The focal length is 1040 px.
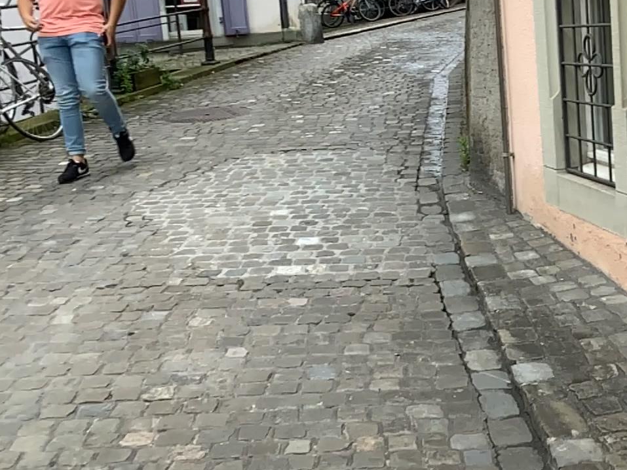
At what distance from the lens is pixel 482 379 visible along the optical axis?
10.5 ft

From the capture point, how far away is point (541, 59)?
422 centimetres

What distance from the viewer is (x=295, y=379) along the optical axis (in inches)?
132

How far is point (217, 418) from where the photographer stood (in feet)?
10.3

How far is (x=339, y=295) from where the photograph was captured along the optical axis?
400cm

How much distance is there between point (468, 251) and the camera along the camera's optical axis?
4.32 m

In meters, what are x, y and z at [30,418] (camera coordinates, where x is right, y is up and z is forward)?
(-0.84, -0.54, 3.23)

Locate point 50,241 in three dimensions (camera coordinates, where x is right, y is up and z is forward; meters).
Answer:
(-1.24, -0.03, 5.05)

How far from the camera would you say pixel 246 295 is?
4094 mm

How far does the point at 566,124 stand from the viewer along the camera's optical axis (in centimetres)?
414

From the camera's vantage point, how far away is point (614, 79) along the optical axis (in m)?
3.52
